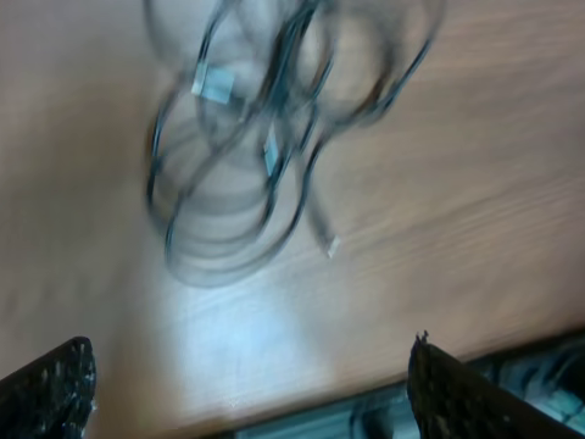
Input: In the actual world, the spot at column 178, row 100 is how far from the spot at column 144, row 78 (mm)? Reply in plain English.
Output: From the spot at column 178, row 100 to the spot at column 144, row 78 it is 30 mm.
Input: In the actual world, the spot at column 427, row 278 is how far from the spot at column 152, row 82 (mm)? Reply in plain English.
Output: From the spot at column 427, row 278 to the spot at column 152, row 82 it is 326 mm.
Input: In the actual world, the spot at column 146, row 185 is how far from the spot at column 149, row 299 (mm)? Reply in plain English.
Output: From the spot at column 146, row 185 to the spot at column 149, row 299 it is 106 mm.
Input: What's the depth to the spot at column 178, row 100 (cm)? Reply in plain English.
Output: From the viewpoint of this photo, the spot at column 178, row 100 is 30.3 cm away.
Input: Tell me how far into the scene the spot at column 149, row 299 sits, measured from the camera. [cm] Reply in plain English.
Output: Along the camera's viewing axis, the spot at column 149, row 299 is 35.1 cm out.
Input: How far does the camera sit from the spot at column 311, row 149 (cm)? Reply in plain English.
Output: In camera coordinates, the spot at column 311, row 149 has a depth of 34.6 cm.
